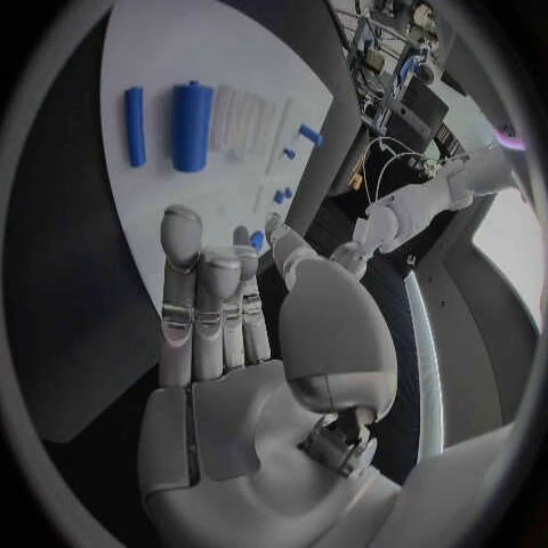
1. Tell me the distance between the camera and the point at column 244, row 210. (in centimetres) Tell me briefly.
26.7 cm or so.
2. How much distance separates the camera from the point at column 396, row 265? (in centimetres) Tell me briefly.
Close to 225.6 cm.
3. Please determine how far apart the point at column 349, row 211 and the point at column 204, row 151 are. (in centimetres) Tell me briefly.
Somewhere around 292.4 cm.
4. What's the distance from my viewpoint to the point at column 304, row 125? (in centimetres) Answer in a sentence.
Its depth is about 22.1 cm.
